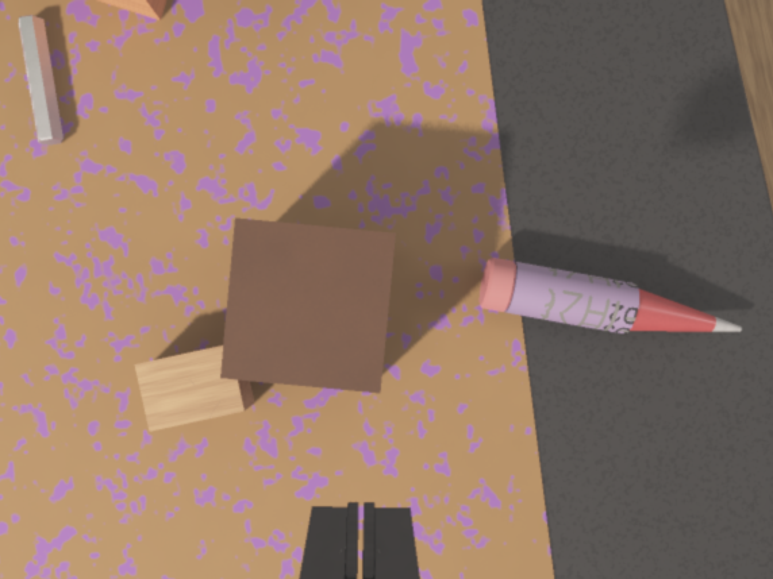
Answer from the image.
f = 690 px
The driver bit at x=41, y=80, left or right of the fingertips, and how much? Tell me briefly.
From here, 0.116 meters to the left.
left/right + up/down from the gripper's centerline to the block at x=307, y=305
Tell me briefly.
Roughly 0.017 meters to the left and 0.002 meters up.
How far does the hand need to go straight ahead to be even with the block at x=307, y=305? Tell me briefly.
About 0.090 meters along the axis.
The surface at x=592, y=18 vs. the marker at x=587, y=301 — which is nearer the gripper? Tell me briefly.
The answer is the marker at x=587, y=301.
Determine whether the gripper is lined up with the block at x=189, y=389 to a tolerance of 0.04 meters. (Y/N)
N
